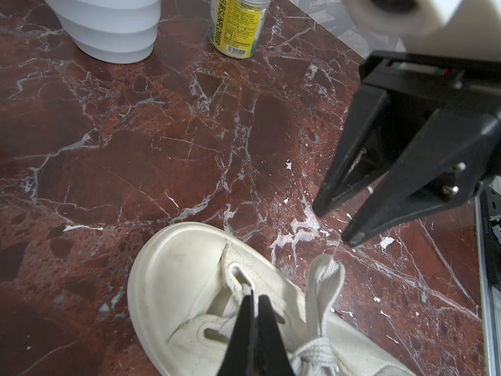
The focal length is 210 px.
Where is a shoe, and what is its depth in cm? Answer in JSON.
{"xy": [196, 270], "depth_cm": 14.2}
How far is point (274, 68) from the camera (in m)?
0.37
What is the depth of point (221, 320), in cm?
13.4
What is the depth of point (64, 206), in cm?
17.9
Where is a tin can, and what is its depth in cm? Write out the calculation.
Pixel: (238, 17)
Endpoints: (209, 25), (261, 29)
Apparent span = √((261 − 209)² + (29 − 25)²) = 52 px
Actual span ≈ 7.8 cm
Distance = focal length × actual span ÷ apparent span = 210 × 7.8 ÷ 52 = 31.5 cm
